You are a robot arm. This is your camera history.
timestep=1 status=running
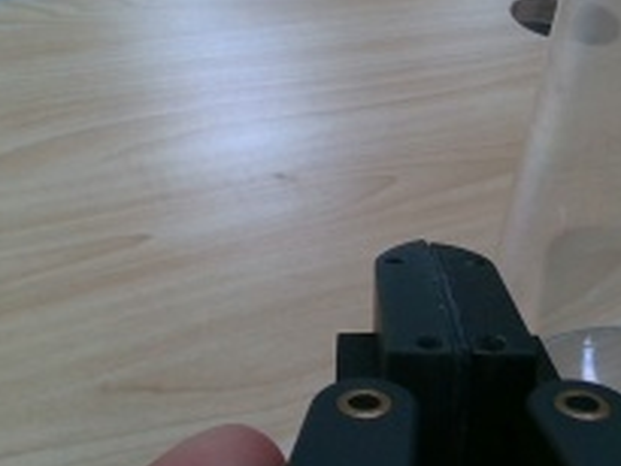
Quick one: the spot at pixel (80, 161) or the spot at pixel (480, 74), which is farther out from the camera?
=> spot at pixel (480, 74)
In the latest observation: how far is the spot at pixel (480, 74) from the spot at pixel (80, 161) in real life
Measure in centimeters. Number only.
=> 19.1
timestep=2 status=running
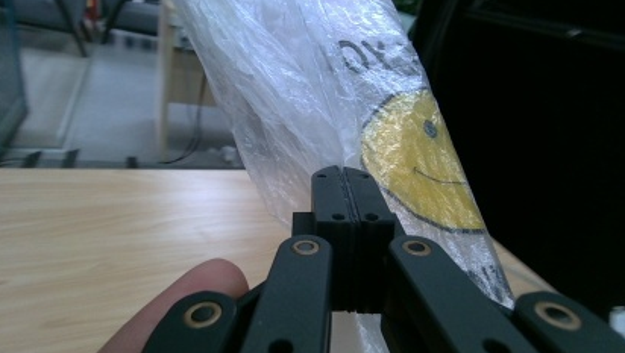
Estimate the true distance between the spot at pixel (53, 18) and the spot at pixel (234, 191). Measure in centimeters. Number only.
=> 305.0
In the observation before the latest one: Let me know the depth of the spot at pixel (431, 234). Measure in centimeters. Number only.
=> 24.8
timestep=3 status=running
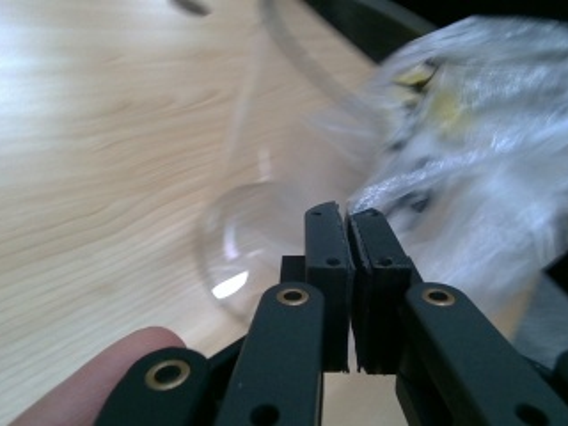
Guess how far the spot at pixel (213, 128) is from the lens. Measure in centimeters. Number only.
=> 34.8
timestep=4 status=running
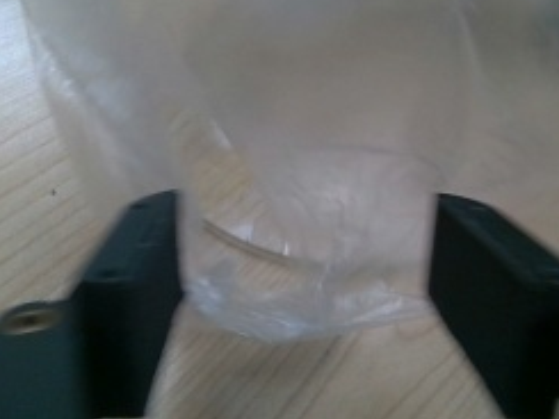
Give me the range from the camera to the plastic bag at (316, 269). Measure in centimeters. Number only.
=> 14.0
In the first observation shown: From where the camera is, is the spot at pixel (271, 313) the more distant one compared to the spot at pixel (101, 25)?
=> No.
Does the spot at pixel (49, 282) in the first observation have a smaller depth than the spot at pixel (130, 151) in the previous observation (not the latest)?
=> Yes.
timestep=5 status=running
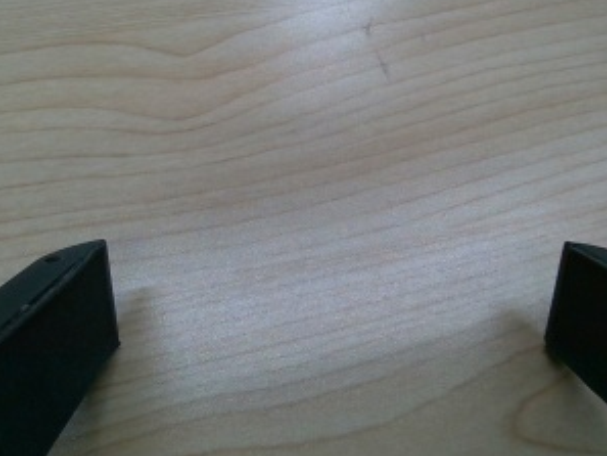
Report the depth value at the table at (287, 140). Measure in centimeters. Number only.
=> 12.1
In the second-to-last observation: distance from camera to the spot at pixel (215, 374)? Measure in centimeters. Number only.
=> 12.2
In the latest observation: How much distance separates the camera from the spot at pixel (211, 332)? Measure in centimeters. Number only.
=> 9.8
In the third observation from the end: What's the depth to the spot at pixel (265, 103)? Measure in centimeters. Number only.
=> 41.1
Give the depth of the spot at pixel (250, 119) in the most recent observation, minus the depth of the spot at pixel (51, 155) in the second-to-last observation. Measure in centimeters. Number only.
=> -2.9
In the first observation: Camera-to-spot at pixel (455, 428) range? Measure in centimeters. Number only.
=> 7.9
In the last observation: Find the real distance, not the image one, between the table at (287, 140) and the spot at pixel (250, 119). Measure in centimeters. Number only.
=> 1.3
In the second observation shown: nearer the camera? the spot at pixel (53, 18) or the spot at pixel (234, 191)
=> spot at pixel (234, 191)
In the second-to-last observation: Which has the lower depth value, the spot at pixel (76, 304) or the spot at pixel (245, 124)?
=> spot at pixel (76, 304)
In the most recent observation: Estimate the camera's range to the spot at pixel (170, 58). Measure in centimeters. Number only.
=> 13.4
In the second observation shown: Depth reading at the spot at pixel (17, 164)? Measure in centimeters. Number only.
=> 136.7
